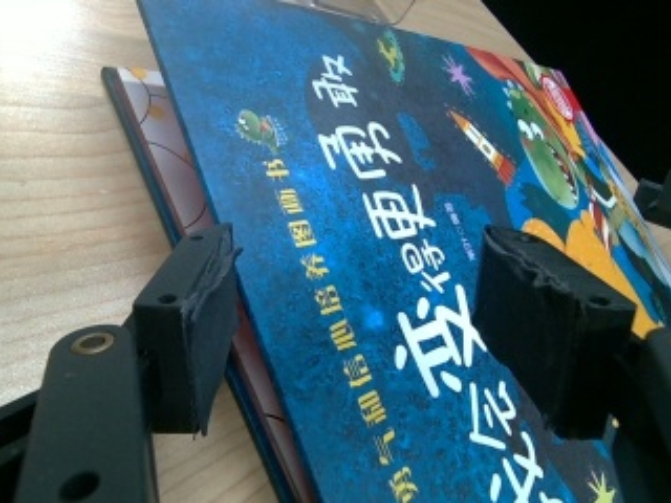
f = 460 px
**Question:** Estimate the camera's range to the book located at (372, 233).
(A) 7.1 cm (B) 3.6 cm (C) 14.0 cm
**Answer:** C

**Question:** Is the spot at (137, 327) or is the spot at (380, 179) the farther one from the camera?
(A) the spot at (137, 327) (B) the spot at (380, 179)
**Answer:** B

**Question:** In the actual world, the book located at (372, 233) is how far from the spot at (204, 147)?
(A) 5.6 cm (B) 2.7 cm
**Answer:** A

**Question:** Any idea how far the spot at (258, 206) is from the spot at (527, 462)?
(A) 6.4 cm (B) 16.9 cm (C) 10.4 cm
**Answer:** C

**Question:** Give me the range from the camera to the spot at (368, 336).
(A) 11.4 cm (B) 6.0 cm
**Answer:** A

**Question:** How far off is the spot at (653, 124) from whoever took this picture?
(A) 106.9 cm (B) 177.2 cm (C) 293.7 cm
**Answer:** A

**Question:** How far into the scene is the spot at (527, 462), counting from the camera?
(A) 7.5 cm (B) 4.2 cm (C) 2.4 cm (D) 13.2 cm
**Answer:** D

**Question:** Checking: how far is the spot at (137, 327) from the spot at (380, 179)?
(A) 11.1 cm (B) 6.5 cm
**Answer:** A

